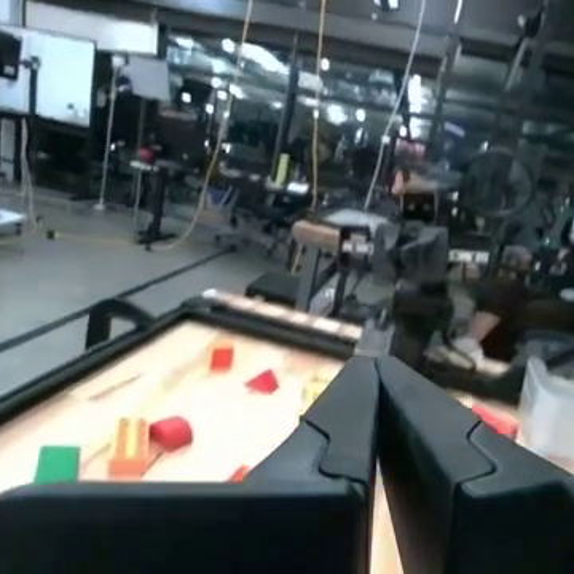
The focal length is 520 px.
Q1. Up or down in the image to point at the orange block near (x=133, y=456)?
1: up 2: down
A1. 2

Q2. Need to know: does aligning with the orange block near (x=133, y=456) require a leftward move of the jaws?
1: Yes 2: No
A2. 1

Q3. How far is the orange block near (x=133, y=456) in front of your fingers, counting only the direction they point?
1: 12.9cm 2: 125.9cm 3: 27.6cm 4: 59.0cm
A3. 3

